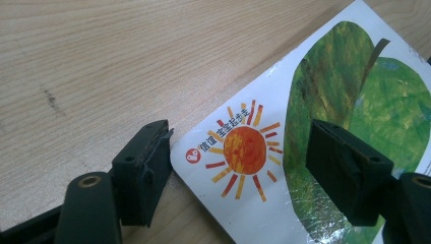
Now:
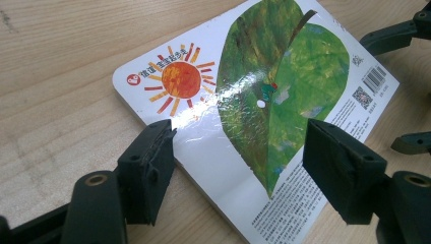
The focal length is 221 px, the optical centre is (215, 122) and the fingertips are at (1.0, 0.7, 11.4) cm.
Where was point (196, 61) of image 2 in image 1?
[259, 124]
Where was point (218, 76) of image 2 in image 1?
[284, 141]
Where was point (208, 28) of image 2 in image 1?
[270, 78]
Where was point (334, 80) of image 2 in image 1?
[415, 131]
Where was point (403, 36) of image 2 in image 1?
out of view
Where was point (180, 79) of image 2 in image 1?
[243, 150]
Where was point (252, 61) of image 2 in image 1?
[321, 116]
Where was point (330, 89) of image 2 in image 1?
[411, 144]
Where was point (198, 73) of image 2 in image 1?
[263, 140]
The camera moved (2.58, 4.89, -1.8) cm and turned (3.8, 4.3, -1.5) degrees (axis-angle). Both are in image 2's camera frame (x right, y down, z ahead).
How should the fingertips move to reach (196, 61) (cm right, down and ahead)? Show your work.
In image 1: (259, 124)
Lens distortion: small
Without the rotation = (259, 124) rotated by (-3.8, -4.3, 1.5) degrees = (242, 140)
Disparity in y = 140 - 61 = 79 px
Pixels from centre = 140 - 122 = 18 px
Depth = (focal length * move down - pixels from centre * move ahead) / disparity = (221 * 4.89 - 18 * (-1.8)) / 79 = (1080.69 - (-32.4)) / 79 = 1113.09 / 79 = 14.1 cm
Right of the camera = (x - centre x) * depth / focal length = (196 - 215) * 14.1 / 221 = -1.2 cm
Down from the camera = (y - centre y) * depth / focal length = (61 - 122) * 14.1 / 221 = -3.9 cm
From the fingertips = (right, down, depth) - fingertips = (-1.2, -3.9, 14.1) - (1.0, 0.7, 11.4) = (-2.2, -4.6, 2.7) cm
Between the fingers? no
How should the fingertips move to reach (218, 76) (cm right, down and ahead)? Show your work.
In image 1: (284, 141)
Lens distortion: small
Without the rotation = (284, 141) rotated by (-3.8, -4.3, 1.5) degrees = (266, 157)
Disparity in y = 157 - 76 = 81 px
Pixels from centre = 157 - 122 = 35 px
Depth = (focal length * move down - pixels from centre * move ahead) / disparity = (221 * 4.89 - 35 * (-1.8)) / 81 = (1080.69 - (-63)) / 81 = 1143.69 / 81 = 14.1 cm
Right of the camera = (x - centre x) * depth / focal length = (218 - 215) * 14.1 / 221 = 0.2 cm
Down from the camera = (y - centre y) * depth / focal length = (76 - 122) * 14.1 / 221 = -2.9 cm
From the fingertips = (right, down, depth) - fingertips = (0.2, -2.9, 14.1) - (1.0, 0.7, 11.4) = (-0.8, -3.6, 2.7) cm
Between the fingers? no
